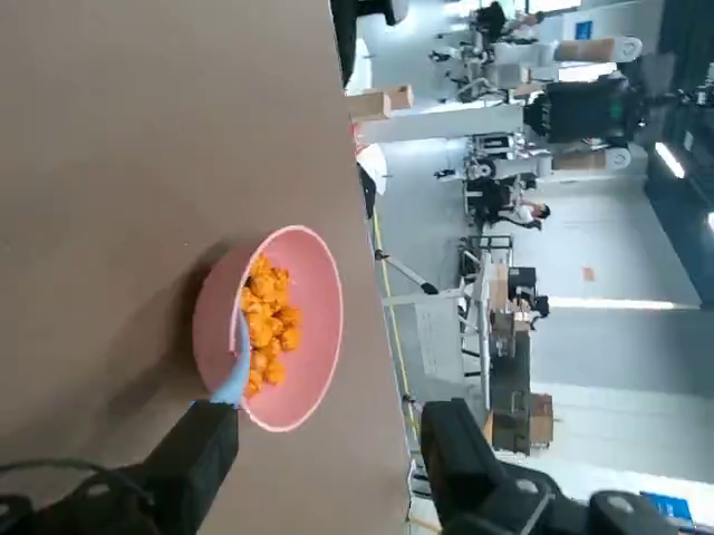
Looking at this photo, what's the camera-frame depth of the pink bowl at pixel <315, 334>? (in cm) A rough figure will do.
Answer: 34 cm, roughly.
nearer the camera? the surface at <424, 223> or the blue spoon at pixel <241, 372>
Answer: The blue spoon at pixel <241, 372> is the nearer one.
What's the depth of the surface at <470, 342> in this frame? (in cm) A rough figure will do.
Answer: About 270 cm from the camera.
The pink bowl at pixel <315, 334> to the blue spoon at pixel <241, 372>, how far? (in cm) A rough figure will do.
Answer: They're about 14 cm apart.
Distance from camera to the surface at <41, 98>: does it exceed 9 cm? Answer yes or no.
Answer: yes
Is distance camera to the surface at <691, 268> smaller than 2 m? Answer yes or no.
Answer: no
